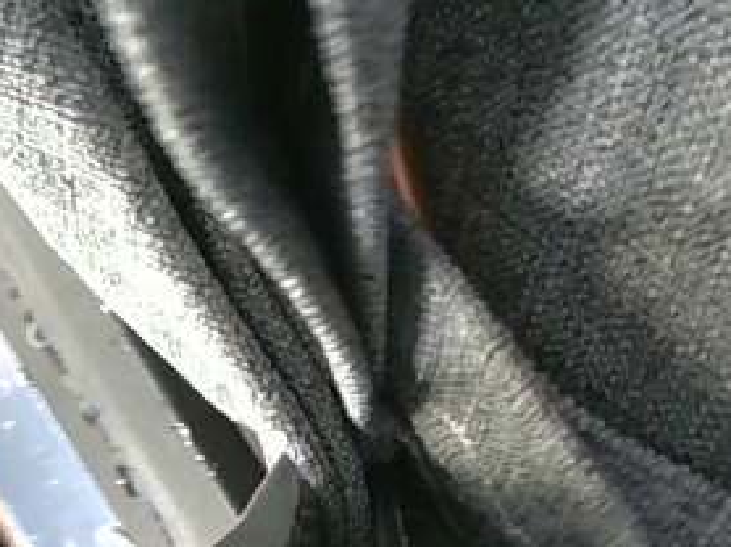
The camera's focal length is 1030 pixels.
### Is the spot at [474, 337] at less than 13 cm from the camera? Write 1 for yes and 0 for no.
1

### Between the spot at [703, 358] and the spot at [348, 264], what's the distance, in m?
I'd say 0.035 m.

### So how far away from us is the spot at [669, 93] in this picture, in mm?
That's 86 mm.

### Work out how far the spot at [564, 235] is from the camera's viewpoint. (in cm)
That's 10.3 cm.

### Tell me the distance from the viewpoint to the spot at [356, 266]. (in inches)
3.7 in.

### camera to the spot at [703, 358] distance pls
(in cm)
Around 9.7 cm.

